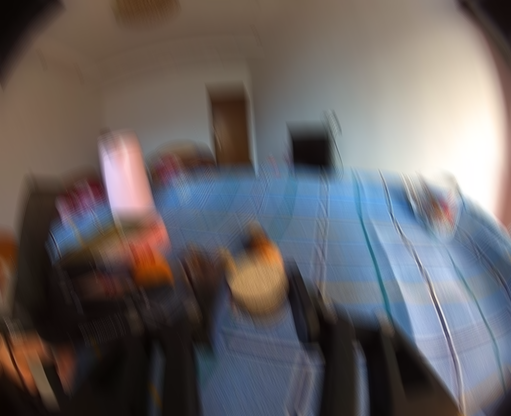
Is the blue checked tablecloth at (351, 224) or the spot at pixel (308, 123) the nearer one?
the blue checked tablecloth at (351, 224)
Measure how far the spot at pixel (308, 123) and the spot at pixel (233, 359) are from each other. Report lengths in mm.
approx. 2317 mm
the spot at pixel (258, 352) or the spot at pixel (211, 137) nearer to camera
the spot at pixel (258, 352)
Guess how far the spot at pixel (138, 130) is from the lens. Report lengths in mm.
approx. 3457 mm
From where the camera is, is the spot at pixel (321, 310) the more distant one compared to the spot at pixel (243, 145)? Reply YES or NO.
NO
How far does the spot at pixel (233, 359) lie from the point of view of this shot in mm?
approx. 134 mm
